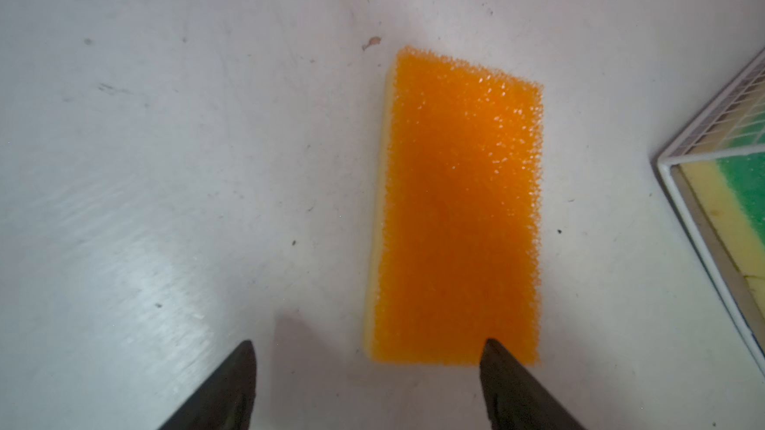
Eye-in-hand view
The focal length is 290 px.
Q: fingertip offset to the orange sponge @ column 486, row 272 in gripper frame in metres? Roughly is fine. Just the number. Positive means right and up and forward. (0.05, 0.00, 0.04)
